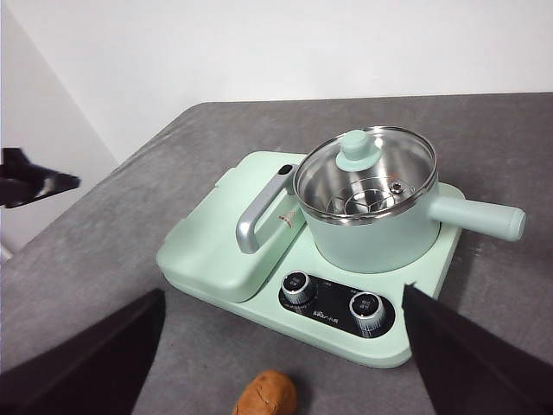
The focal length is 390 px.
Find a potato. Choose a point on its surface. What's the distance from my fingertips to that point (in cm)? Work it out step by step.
Where the fingertips would meet: at (286, 299), depth ≈ 12.3 cm
Potato: at (265, 395), depth ≈ 38.3 cm
Forward = object depth − fingertip depth = 38.3 − 12.3 = 26.0 cm
Right of the fingertips ≈ -1.8 cm
Down from the fingertips ≈ 15.6 cm
Total distance = √(forward² + right² + down²) = √(26.0² + (-1.8)² + 15.6²) = 30.4 cm
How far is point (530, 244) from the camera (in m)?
0.466
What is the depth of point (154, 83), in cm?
117.8
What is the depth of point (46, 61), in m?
1.338
